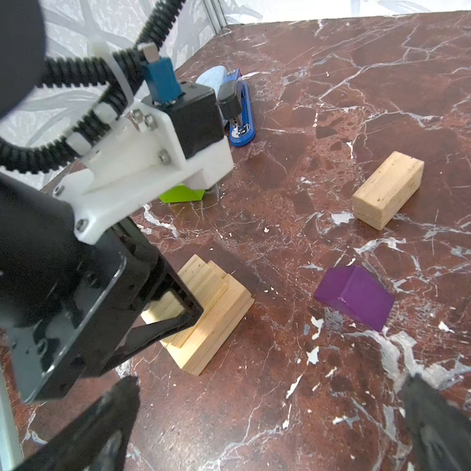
- If this photo is mirrored horizontally, which side of the lime-green block at (181, 197) will the purple block at (349, 290) be on, left or right?
= left
- With 12 o'clock as straight ahead, which is closer to the direction of the purple block at (349, 290) for a viewer at the camera looking where it looks: 3 o'clock or 9 o'clock?
= 3 o'clock
